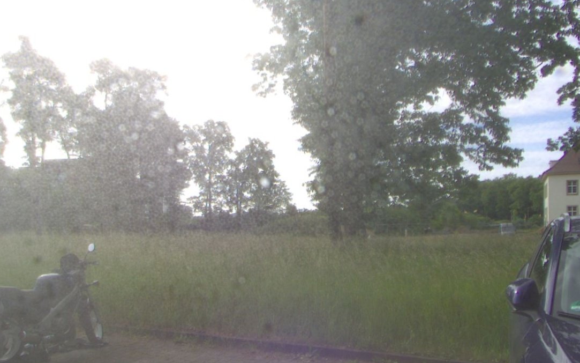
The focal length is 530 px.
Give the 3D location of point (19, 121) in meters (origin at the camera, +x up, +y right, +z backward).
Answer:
(6.10, -27.97, -52.15)

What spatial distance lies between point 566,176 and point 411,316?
89119 millimetres

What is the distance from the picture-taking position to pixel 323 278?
7616 mm

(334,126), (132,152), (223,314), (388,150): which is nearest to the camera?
(223,314)

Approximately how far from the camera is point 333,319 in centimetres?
662

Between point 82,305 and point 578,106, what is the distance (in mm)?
48100

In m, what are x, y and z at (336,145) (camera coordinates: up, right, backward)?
(1.63, 2.15, -25.83)

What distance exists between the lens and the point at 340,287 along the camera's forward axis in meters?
7.65

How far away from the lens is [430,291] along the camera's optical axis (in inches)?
294

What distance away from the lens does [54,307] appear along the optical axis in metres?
5.82

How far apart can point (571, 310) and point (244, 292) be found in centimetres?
537

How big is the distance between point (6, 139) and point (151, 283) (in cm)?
7669

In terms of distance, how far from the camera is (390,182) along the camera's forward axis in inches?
1181

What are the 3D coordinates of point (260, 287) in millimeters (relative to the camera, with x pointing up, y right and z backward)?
(-1484, -444, -7605)

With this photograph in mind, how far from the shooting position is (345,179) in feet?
71.3

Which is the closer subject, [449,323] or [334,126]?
[449,323]

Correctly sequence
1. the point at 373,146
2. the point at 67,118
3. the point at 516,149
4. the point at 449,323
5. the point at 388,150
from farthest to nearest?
the point at 67,118, the point at 516,149, the point at 388,150, the point at 373,146, the point at 449,323

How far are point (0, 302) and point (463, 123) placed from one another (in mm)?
26329

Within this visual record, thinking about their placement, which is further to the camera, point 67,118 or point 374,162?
point 67,118

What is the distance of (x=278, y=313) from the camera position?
717 centimetres

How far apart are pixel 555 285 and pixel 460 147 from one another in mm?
27140

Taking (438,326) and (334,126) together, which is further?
(334,126)

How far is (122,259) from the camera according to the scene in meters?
8.17
